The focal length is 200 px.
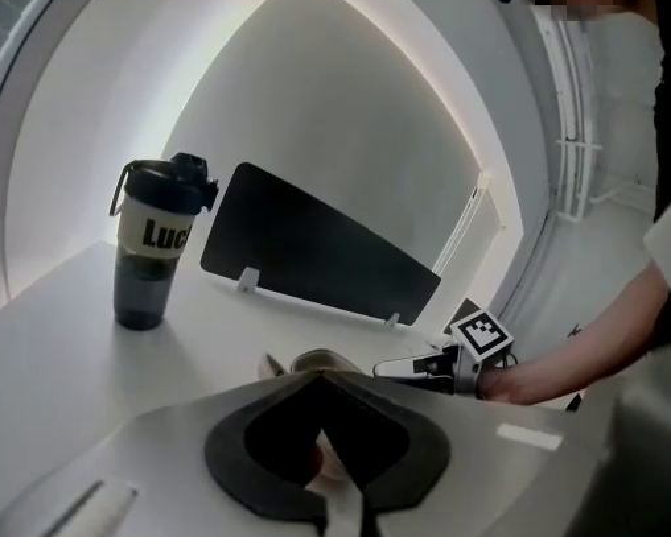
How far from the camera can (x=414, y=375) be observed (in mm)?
242

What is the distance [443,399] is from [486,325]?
236mm

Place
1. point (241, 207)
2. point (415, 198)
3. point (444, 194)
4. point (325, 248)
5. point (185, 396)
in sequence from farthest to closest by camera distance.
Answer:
point (444, 194) > point (415, 198) > point (325, 248) > point (241, 207) > point (185, 396)

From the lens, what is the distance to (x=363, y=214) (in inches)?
29.16

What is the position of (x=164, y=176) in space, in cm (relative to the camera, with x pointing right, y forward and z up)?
(-16.1, 14.4, 9.1)

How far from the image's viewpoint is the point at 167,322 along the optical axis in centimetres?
22.2

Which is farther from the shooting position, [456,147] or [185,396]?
[456,147]

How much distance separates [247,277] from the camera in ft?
1.364

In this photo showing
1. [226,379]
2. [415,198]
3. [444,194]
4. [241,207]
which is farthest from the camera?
[444,194]

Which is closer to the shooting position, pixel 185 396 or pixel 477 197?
pixel 185 396

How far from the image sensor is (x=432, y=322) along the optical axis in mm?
1463

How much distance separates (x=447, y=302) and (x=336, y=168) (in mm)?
1386

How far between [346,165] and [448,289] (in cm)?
122.0

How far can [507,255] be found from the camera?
1497mm

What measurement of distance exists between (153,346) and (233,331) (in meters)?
0.124

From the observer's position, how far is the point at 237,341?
274 mm

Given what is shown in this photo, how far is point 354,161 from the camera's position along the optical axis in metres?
0.642

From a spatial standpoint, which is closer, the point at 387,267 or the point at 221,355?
the point at 221,355

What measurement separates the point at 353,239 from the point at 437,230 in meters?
0.722

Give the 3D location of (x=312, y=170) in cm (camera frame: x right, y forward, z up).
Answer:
(-6.9, 58.6, 30.5)

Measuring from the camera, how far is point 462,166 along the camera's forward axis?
0.937m

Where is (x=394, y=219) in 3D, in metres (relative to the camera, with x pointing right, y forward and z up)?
(0.250, 0.826, 0.209)

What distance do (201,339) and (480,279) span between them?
6.718ft
